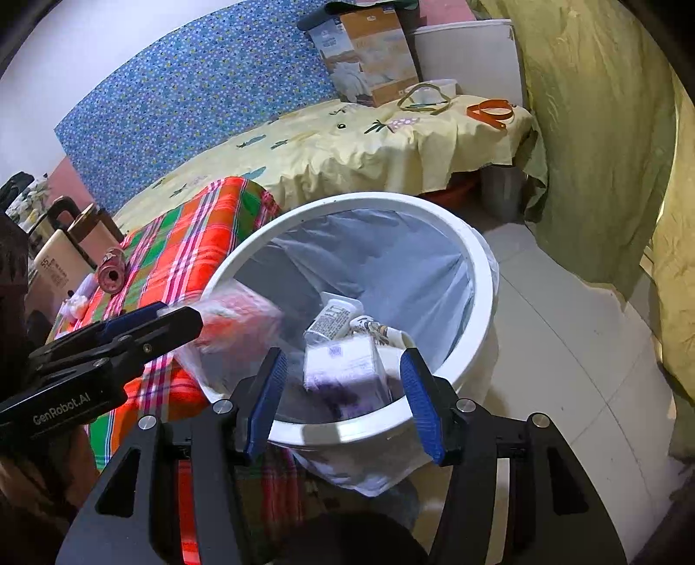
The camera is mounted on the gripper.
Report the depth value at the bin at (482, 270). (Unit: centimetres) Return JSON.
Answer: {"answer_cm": 15.7}
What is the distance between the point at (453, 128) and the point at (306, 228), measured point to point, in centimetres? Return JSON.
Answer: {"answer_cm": 58.2}
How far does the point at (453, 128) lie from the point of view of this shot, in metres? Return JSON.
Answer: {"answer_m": 0.578}
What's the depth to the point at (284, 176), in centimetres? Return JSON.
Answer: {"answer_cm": 58.2}
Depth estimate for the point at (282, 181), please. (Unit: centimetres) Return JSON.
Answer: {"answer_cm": 58.1}
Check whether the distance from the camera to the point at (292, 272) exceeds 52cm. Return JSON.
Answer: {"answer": false}
